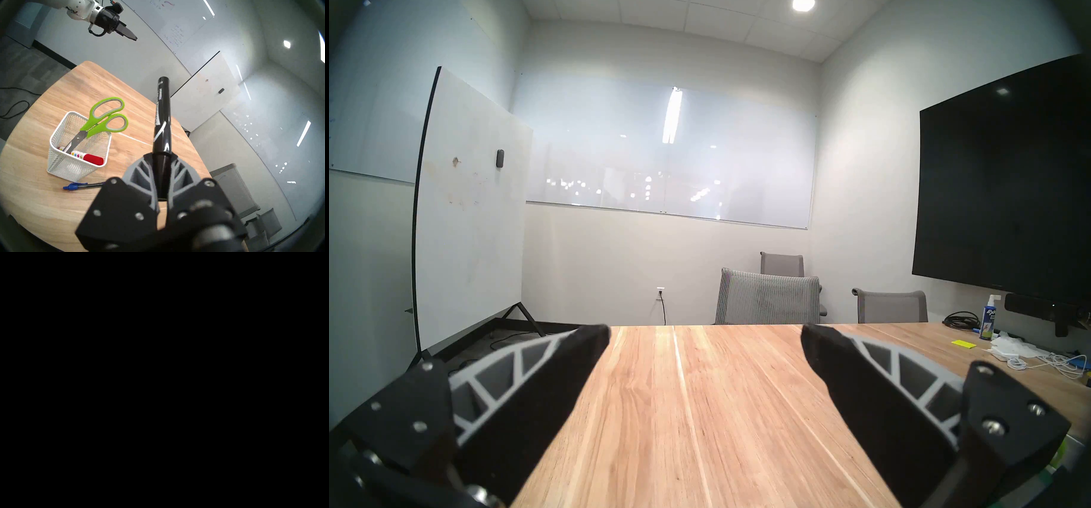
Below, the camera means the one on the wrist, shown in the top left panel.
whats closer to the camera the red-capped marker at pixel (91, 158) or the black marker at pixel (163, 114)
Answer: I'd say the black marker.
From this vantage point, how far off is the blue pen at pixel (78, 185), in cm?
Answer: Its depth is about 23.1 centimeters.
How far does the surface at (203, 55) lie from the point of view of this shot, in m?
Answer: Roughly 2.105 meters from the viewpoint.
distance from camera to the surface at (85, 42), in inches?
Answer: 60.4 inches from the camera.
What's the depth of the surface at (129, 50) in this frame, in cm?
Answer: 177.0 centimeters from the camera.
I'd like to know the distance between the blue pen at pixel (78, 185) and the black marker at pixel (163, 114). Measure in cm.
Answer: ~24.0 centimeters
